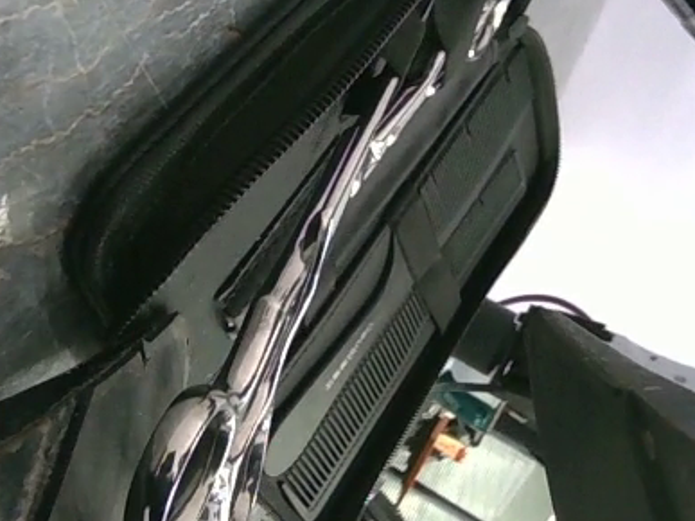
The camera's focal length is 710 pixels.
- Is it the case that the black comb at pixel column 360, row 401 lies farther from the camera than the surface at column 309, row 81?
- yep
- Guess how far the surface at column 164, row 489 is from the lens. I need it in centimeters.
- about 12.8cm
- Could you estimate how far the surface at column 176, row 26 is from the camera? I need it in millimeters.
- about 112mm
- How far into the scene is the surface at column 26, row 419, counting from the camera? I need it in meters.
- about 0.088m
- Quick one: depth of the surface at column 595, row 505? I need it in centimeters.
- about 10.3cm
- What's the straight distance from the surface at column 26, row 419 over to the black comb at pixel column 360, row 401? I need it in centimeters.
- about 16.7cm
